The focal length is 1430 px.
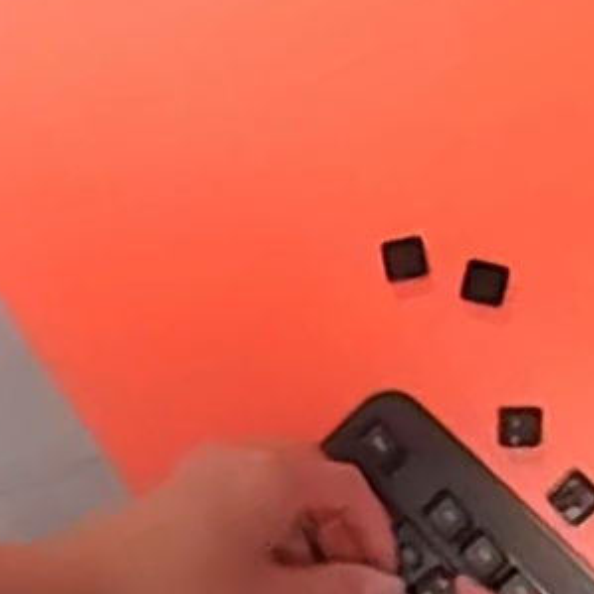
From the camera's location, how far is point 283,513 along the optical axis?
1.588 feet

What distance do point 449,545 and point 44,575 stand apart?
16.9 cm

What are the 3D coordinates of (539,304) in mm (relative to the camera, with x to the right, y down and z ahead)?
(99, 3, 583)

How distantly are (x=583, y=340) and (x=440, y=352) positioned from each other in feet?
0.19

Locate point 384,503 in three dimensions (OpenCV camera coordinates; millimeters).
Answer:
(33, 77, 536)

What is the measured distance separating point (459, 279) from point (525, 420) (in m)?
0.06

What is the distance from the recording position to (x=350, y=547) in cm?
52.2

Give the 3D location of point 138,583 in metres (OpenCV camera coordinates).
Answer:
(-0.049, 0.088, 0.446)

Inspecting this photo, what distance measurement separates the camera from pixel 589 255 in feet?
1.92

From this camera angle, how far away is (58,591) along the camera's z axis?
1.429 ft

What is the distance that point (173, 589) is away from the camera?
0.45 m

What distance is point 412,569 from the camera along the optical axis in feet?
1.81

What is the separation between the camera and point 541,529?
1.852 feet

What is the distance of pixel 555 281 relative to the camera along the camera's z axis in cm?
58.3

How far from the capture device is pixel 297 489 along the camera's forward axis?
1.601 feet
